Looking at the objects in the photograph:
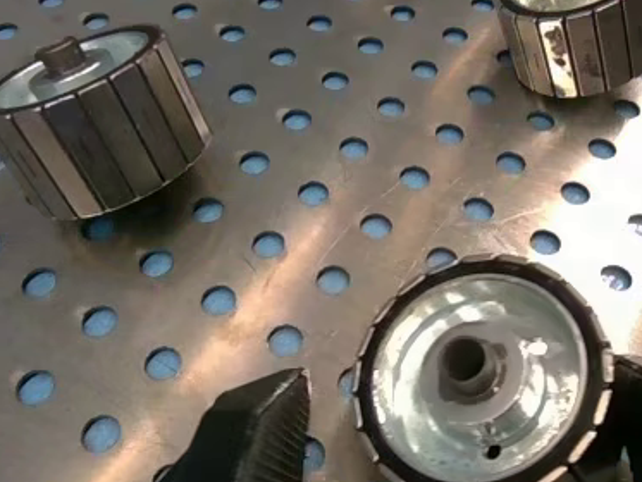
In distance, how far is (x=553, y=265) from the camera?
0.423ft

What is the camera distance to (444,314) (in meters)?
0.105

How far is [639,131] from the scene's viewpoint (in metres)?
0.149

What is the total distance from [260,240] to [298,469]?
2.02 inches

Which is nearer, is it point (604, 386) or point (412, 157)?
point (604, 386)

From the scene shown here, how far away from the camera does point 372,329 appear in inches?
4.19

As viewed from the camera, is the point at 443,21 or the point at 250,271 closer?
the point at 250,271

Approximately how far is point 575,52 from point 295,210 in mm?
69

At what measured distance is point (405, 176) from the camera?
0.147 metres

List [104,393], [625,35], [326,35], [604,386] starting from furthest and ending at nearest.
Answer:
[326,35]
[625,35]
[104,393]
[604,386]

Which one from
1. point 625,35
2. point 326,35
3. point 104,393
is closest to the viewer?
point 104,393

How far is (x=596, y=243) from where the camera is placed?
5.18 inches

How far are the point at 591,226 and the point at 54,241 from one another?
10.8cm

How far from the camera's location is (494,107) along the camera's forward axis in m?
0.156

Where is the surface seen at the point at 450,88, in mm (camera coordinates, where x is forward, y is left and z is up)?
(161, -31, 36)

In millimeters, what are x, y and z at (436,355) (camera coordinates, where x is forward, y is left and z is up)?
(99, -17, -17)

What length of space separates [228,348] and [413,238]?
0.042m

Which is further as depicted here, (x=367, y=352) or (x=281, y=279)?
(x=281, y=279)

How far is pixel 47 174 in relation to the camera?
129mm

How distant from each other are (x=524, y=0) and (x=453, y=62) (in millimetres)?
24

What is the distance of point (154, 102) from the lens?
0.130 m

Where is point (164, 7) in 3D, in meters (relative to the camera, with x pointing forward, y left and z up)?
(0.184, 0.040, 0.060)

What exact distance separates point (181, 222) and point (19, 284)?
0.106ft
